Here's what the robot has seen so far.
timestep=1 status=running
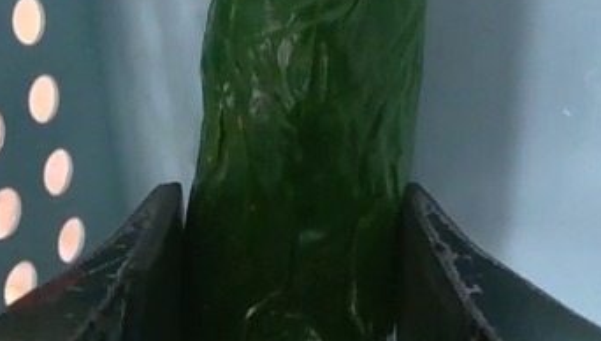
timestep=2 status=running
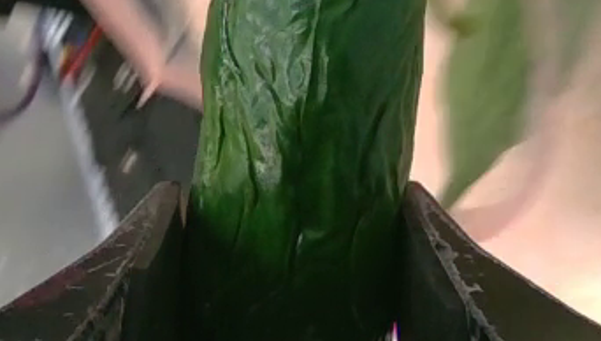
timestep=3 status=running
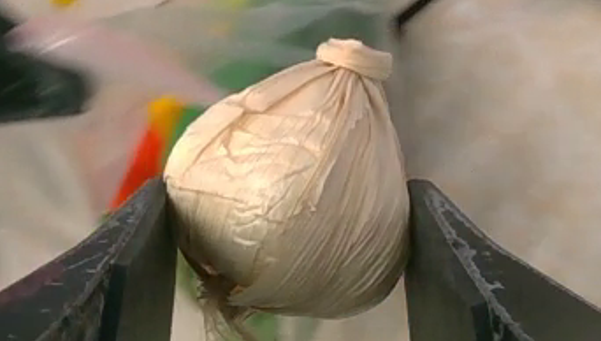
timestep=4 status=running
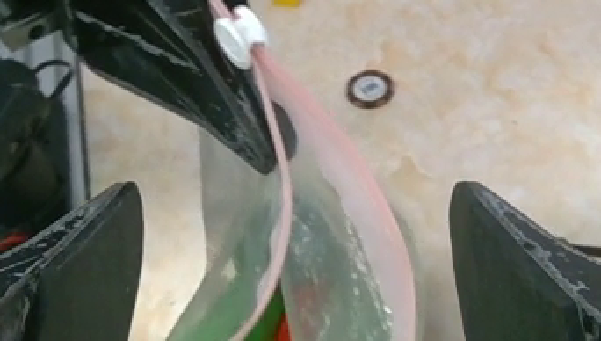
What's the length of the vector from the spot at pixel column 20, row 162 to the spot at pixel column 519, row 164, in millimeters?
365 millimetres.
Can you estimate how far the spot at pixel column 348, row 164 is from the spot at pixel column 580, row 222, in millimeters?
365 millimetres.
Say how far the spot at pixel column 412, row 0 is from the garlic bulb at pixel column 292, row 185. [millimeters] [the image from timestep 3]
366 millimetres.
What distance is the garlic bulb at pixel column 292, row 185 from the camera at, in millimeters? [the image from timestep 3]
125 millimetres.
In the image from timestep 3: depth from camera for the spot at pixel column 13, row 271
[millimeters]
538 millimetres.
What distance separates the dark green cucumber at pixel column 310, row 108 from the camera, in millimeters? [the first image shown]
108 millimetres.
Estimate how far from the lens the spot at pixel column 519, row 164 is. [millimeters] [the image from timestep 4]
571 millimetres.
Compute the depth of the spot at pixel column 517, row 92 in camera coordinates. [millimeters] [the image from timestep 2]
227 millimetres.
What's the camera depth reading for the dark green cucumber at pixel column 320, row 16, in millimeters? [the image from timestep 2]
104 millimetres.
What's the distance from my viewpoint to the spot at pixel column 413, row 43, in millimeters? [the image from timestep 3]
452 millimetres.
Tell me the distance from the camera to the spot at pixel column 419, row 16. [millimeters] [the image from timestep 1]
114 millimetres.
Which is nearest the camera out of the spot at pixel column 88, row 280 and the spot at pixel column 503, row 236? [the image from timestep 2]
The spot at pixel column 88, row 280.
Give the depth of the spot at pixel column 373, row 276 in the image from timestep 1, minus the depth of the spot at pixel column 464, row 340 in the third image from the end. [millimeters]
38 millimetres.
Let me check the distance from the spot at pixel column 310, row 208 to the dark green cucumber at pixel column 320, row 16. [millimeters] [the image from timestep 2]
28 millimetres.
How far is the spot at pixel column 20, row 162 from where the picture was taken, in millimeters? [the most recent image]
545 millimetres.
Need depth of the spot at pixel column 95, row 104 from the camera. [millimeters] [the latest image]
673 millimetres.
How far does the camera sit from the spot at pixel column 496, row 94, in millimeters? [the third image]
408 millimetres.
